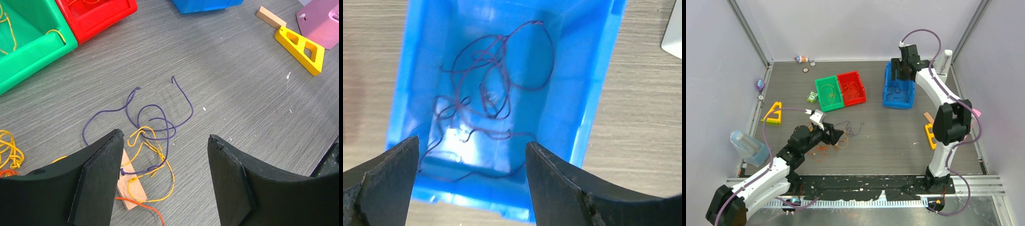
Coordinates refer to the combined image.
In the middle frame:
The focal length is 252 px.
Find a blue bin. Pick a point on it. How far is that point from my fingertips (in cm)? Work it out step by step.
Where the fingertips would meet: at (470, 144), depth ~ 14.9 cm
Blue bin: at (419, 69), depth ~ 20.2 cm
Ahead = object depth - fingertip depth = 20.2 - 14.9 = 5.3 cm
Right of the fingertips ~ -4.2 cm
Down from the fingertips ~ -5.5 cm
Straight-line distance = sqrt(ahead**2 + right**2 + down**2) = sqrt(5.3**2 + (-4.2)**2 + (-5.5)**2) = 8.7 cm
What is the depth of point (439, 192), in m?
0.254
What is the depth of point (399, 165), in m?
0.113
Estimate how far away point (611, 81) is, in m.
0.289
